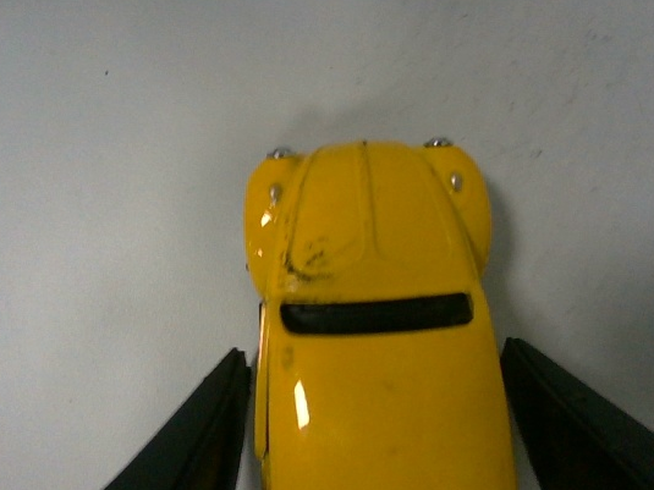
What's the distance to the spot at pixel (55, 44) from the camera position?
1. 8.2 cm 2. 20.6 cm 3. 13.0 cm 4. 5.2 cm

3

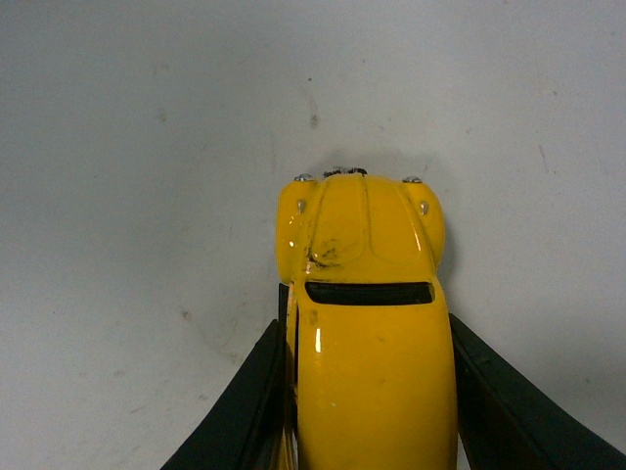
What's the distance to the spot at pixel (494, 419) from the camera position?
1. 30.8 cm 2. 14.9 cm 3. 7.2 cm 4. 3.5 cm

3

